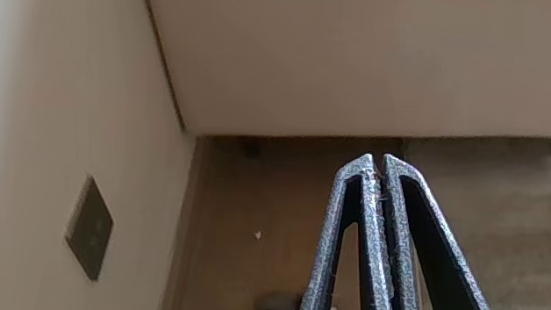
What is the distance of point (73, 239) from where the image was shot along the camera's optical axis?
58.8 cm

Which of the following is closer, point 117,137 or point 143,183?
point 117,137

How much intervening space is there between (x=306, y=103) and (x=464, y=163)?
0.386m

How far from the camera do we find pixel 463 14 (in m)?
0.824

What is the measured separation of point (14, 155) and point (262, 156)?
72.9cm

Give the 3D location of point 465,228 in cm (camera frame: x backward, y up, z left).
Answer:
(-102.4, -13.6, -34.8)

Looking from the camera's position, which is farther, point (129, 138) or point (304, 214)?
point (304, 214)

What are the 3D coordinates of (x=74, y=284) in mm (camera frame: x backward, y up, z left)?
(-590, -133, 203)

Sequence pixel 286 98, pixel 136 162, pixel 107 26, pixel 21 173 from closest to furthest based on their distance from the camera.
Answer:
pixel 21 173
pixel 107 26
pixel 136 162
pixel 286 98

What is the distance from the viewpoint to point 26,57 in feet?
1.693

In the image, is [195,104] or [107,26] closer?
[107,26]

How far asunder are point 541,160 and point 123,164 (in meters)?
0.829

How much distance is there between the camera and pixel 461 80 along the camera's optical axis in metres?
0.905

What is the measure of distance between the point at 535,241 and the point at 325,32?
53.5 centimetres

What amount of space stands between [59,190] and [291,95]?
469 mm

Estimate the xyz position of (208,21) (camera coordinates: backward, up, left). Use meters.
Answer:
(-0.861, 0.190, 0.096)

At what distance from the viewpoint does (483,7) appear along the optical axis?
0.812 m

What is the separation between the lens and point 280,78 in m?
0.929

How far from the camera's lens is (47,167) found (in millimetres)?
544

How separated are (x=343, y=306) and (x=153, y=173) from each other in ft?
1.206

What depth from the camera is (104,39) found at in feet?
2.258

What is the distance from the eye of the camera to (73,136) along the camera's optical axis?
0.601 metres

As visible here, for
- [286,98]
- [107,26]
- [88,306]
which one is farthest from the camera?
[286,98]
